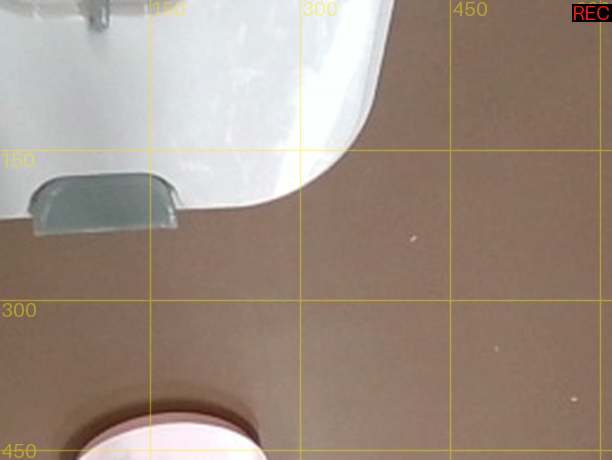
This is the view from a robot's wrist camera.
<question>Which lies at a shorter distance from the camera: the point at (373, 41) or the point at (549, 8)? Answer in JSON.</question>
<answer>{"estimate": "point at (373, 41)"}</answer>
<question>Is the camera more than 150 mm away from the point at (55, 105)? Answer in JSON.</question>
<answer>{"estimate": true}</answer>
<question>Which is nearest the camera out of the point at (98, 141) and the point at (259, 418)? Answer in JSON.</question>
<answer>{"estimate": "point at (98, 141)"}</answer>
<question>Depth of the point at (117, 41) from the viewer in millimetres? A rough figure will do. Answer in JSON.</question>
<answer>{"estimate_mm": 364}</answer>
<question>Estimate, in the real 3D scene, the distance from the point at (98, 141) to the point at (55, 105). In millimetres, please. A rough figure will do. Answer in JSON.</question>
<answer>{"estimate_mm": 24}</answer>
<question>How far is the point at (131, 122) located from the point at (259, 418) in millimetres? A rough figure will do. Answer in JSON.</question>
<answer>{"estimate_mm": 453}</answer>
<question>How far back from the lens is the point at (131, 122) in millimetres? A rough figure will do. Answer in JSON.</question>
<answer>{"estimate_mm": 387}</answer>
